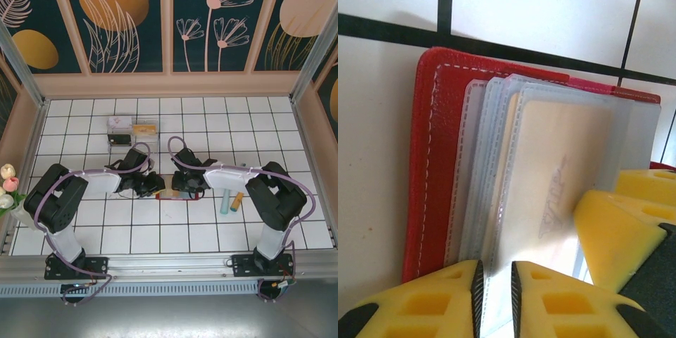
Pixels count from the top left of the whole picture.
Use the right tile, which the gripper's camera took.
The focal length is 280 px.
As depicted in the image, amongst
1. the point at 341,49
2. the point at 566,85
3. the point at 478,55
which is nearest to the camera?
the point at 341,49

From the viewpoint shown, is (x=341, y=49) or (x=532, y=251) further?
(x=532, y=251)

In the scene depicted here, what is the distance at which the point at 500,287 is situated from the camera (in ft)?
0.330

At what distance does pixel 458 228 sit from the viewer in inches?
3.23

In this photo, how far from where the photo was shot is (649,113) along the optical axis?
0.151 m

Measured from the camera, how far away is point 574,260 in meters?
0.141

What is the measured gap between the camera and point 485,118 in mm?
75

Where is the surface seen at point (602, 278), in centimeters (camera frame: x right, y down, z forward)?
(3.5, 4.0, 10.4)

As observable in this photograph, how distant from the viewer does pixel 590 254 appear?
0.112 m

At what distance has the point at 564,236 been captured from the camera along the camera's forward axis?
0.410 feet

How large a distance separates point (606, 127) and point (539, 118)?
47 mm

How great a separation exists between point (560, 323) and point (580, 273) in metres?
0.101

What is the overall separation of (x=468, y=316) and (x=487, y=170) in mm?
37

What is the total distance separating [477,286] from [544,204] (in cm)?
3.9

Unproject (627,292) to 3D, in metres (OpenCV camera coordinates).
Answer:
(0.040, 0.041, 0.094)

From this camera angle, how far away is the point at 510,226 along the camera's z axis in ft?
0.306

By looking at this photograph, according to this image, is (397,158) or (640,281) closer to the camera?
(397,158)
